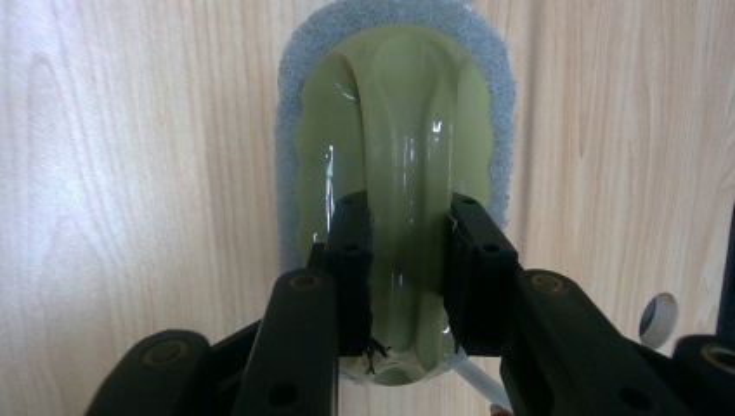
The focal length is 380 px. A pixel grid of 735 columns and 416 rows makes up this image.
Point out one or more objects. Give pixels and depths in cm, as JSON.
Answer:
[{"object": "scrubber", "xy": [394, 130], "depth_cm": 9.0}]

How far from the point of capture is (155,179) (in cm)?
15.8

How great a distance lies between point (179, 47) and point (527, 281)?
0.516 ft

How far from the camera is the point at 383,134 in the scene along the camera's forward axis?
0.294 ft

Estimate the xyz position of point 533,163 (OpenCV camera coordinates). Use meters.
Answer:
(0.104, -0.027, 0.234)

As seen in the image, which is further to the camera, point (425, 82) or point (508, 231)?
point (508, 231)

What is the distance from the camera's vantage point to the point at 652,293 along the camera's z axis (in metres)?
0.307

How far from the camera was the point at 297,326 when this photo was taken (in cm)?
6.1

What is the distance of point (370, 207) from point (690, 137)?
327mm

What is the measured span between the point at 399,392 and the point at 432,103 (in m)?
0.189

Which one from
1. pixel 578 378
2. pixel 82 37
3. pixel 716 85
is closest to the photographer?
pixel 578 378

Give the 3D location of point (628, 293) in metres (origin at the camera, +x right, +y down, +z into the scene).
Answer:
(0.206, 0.068, 0.294)

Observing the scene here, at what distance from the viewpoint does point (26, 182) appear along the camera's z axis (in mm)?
142

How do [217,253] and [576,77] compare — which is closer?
[217,253]

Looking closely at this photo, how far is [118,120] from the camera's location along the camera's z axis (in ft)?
0.492

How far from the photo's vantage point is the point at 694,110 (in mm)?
289

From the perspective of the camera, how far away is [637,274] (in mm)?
295

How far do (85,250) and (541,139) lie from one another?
0.246 m
